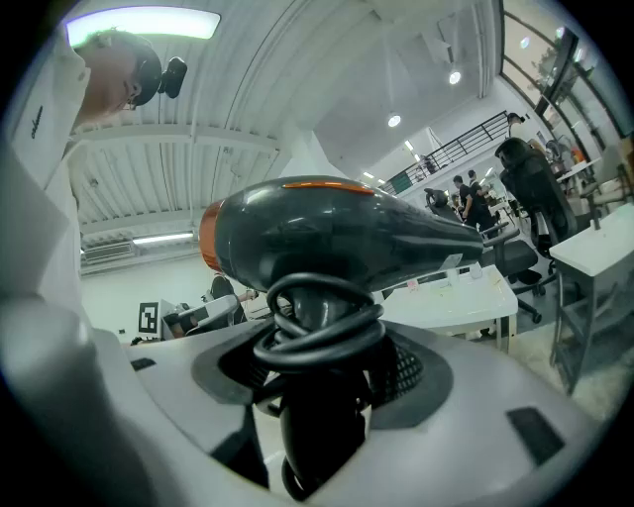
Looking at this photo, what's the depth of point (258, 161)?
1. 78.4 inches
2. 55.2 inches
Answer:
1
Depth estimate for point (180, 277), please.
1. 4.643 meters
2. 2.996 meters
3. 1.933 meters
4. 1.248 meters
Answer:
2
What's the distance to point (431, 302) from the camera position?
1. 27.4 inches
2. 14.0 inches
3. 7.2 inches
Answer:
1
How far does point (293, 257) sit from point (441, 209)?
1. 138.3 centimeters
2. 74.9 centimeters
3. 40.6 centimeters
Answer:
1
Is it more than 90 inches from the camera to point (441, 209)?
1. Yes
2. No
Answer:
2
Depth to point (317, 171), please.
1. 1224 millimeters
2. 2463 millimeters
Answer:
1
